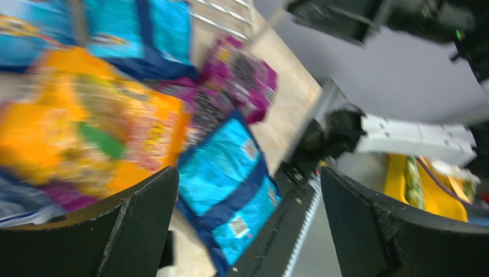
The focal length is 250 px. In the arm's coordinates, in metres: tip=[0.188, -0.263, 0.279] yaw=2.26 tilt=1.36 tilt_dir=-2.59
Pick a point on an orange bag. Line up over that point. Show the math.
Orange bag: pixel (92, 128)
Going straight down, the gripper lands at: (144, 220)
Error right in the image ≈ -0.090 m
Error up in the image ≈ 0.072 m
Image right, in the arm's axes = (cos(yaw), sin(yaw)) = (cos(2.26), sin(2.26)) = (-0.636, 0.772)
Image up, in the arm's axes = (-sin(yaw), cos(yaw)) = (-0.772, -0.636)
Move = error right × image right + error up × image up = -0.090 × (-0.636, 0.772) + 0.072 × (-0.772, -0.636) = (0.002, -0.115) m
Target = tip + move = (0.188, -0.263) + (0.002, -0.115) = (0.190, -0.378) m
Distance to move = √(0.002² + (-0.115)²) = 0.115 m
Lined up already (within 0.02 m)? 0.115 ≥ 0.02, so no
